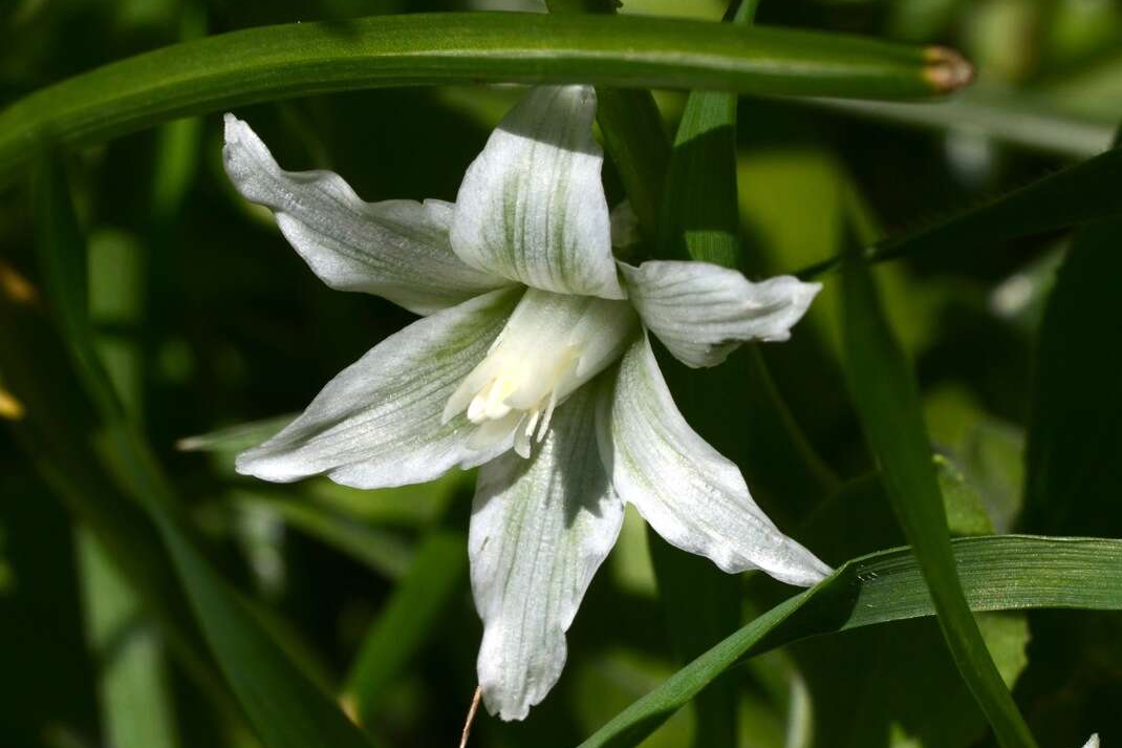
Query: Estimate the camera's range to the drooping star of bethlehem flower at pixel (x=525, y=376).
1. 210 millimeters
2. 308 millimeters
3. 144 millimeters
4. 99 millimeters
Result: 3.
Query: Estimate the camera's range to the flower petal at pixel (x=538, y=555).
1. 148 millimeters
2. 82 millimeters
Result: 1.
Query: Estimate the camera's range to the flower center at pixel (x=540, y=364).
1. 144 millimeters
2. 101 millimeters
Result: 1.
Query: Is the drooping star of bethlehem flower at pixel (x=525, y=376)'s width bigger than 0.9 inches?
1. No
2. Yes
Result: 2.
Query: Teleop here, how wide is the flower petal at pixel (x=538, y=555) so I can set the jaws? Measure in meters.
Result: 0.009 meters
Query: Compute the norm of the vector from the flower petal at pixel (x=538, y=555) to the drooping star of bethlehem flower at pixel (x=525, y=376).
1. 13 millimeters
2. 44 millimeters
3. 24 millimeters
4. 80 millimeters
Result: 1.
